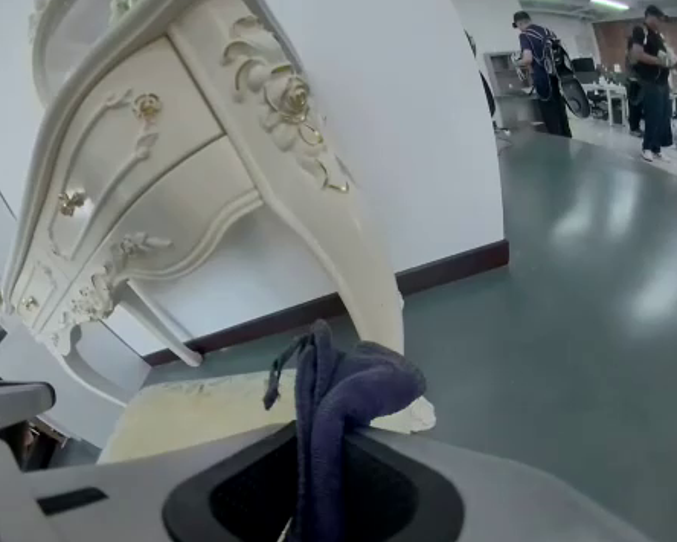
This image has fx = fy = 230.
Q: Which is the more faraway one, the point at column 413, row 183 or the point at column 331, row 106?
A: the point at column 413, row 183
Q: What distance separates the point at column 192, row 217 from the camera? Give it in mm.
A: 201 mm
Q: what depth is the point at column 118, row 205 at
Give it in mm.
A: 182 mm
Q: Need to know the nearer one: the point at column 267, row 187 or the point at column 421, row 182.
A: the point at column 267, row 187
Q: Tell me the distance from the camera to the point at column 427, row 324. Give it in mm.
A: 679 mm
